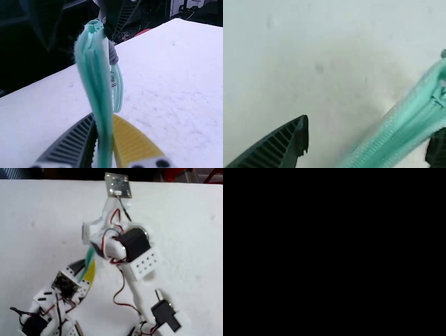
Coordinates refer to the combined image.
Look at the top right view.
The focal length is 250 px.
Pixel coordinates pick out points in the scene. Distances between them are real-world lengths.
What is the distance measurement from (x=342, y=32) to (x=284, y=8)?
0.368 feet

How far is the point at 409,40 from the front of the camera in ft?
1.108

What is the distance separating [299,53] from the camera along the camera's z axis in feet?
1.243

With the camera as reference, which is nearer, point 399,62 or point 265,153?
point 265,153

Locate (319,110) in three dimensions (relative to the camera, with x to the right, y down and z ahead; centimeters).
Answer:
(-2.1, 3.7, 35.0)

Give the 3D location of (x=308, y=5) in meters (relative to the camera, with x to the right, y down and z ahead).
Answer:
(-0.041, -0.124, 0.392)

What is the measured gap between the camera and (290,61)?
0.380 m

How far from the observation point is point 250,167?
0.090 m

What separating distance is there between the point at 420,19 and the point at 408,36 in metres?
0.028

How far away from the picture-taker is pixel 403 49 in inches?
13.28

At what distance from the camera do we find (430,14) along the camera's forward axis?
33.8cm

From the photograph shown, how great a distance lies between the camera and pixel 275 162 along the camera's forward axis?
9.6cm

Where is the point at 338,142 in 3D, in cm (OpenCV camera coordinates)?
(0.6, 7.8, 33.3)

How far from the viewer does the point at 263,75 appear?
389 mm

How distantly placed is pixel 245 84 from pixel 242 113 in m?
0.046

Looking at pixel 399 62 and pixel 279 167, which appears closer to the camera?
pixel 279 167

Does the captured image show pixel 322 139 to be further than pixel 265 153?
Yes

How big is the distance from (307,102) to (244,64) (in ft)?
0.429

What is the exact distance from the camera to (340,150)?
13.02 inches

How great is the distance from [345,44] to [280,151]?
0.274 meters

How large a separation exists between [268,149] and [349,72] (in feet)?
0.842
